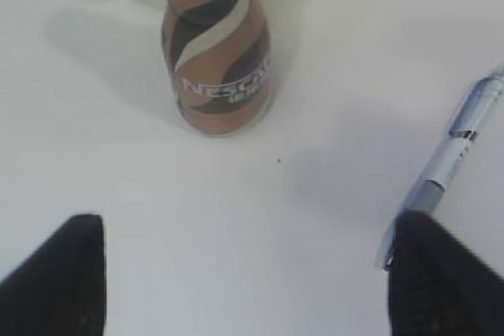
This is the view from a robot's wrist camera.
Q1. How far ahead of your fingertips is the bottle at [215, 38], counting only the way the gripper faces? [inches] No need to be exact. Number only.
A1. 8

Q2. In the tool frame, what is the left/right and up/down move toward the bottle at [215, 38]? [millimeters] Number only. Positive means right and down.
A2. -13, 24

